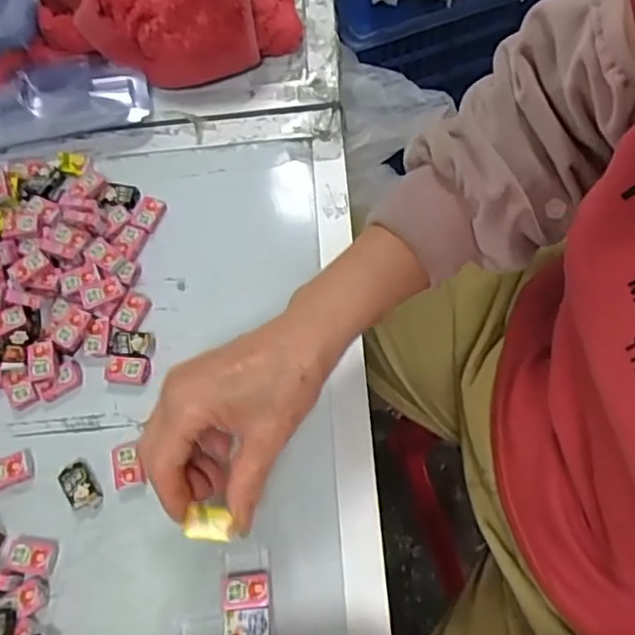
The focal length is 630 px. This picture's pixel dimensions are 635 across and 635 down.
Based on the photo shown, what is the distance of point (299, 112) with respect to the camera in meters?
0.496

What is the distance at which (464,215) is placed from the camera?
344mm

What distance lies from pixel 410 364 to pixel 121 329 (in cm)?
23.6

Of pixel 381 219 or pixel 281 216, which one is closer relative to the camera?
pixel 381 219

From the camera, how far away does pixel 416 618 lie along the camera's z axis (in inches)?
36.46

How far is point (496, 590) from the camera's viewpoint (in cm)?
45.8

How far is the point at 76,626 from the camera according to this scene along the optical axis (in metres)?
0.382

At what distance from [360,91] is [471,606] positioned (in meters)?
0.445

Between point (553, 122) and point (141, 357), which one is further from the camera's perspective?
point (141, 357)

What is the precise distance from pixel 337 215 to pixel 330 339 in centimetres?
15.3

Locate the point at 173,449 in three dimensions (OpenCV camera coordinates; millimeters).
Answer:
(-72, 65, 326)

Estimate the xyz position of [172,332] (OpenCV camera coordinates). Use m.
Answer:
(-0.100, 0.009, 0.443)

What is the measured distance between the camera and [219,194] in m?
0.479

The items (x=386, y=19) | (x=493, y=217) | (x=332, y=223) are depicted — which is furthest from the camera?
(x=386, y=19)

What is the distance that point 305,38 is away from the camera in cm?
51.2

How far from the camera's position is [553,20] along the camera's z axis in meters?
0.311

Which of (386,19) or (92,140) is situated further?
(386,19)

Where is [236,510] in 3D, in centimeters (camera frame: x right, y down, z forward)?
(-4.3, 10.3, 34.9)

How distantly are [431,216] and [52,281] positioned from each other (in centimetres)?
26.9

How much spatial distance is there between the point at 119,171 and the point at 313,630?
1.144 feet

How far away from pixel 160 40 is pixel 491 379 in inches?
13.92

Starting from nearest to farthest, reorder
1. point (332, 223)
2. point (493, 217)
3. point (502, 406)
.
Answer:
point (493, 217)
point (502, 406)
point (332, 223)

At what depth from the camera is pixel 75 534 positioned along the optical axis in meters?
0.400
